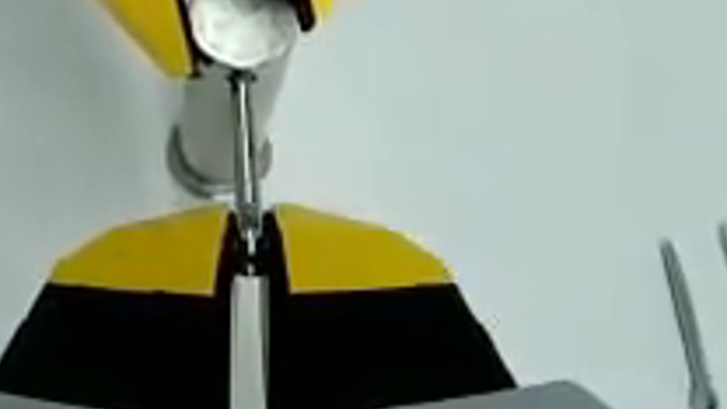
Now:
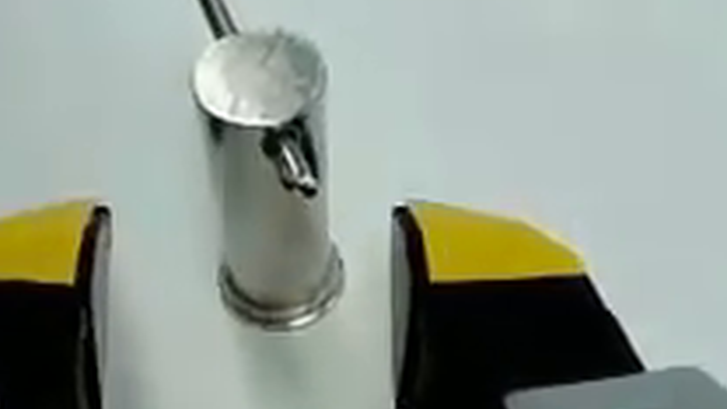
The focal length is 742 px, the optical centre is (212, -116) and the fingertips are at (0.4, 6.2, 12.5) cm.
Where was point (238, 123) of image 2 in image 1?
[215, 58]
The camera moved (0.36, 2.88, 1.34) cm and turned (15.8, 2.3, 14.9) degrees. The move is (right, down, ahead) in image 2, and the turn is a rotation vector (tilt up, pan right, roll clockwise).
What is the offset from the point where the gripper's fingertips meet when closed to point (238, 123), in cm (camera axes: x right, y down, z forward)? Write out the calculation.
In image 1: (215, 58)
Lens distortion: small
With the camera's turn undone = (215, 58) rotated by (-15.8, -2.3, -14.9) degrees = (262, 289)
Shift in y = 289 - 123 = 166 px
Pixels from centre = 289 - (-116) = 405 px
Depth = (focal length × move down - pixels from centre × move ahead) / shift = (742 × 2.88 - 405 × 1.34) / 166 = (2136.96 - 542.7) / 166 = 1594.26 / 166 = 9.6 cm
Right of the camera = (x - centre x) × depth / focal length = (238 - 212) × 9.6 / 742 = 0.3 cm
Down from the camera = (y - centre y) × depth / focal length = (123 - (-116)) × 9.6 / 742 = 3.1 cm
From the fingertips = (right, down, depth) - fingertips = (0.3, 3.1, 9.6) - (0.4, 6.2, 12.5) = (-0.1, -3.1, -2.9) cm
If I closed now, would that point be between the fingertips? no
